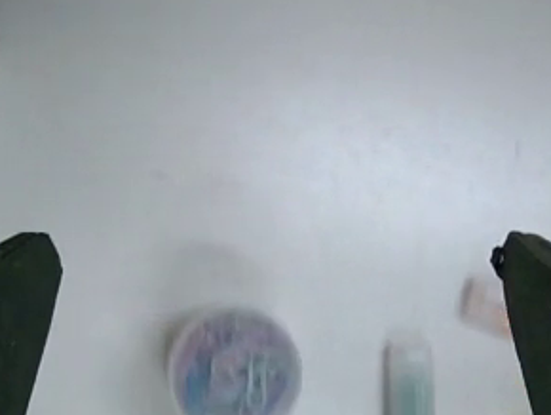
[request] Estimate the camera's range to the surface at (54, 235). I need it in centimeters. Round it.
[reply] Looks like 37 centimeters.
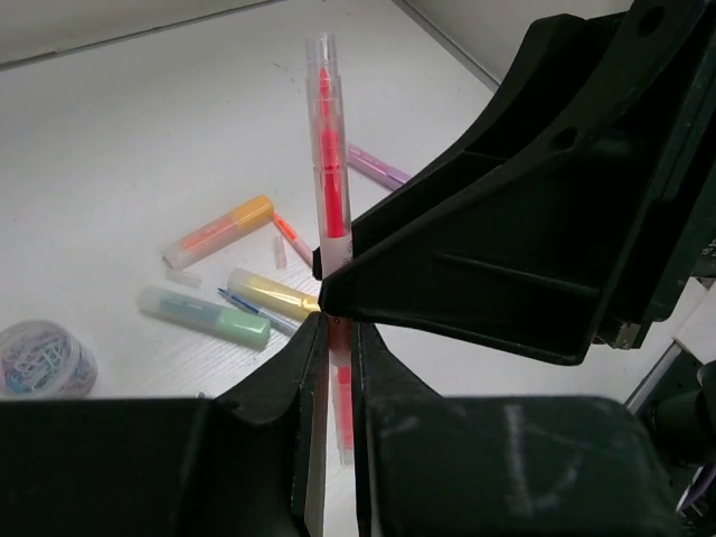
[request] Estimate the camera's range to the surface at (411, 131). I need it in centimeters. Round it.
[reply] Looks like 57 centimeters.
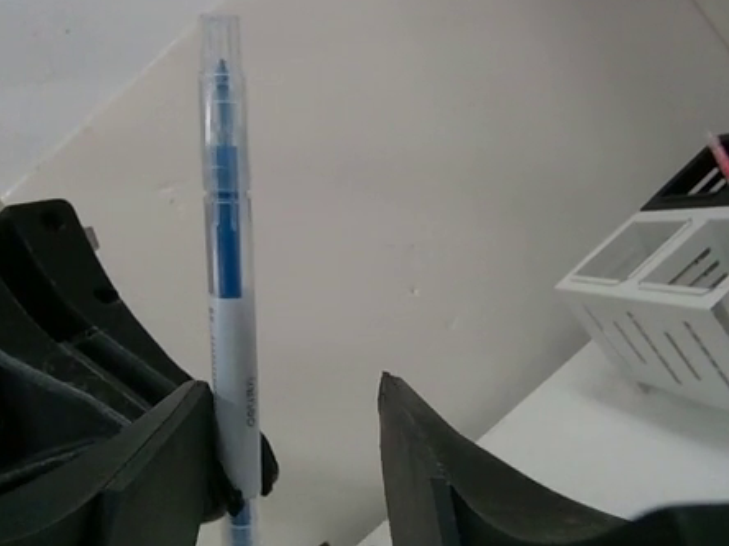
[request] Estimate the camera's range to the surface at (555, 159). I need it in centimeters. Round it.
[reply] Looks like 77 centimeters.
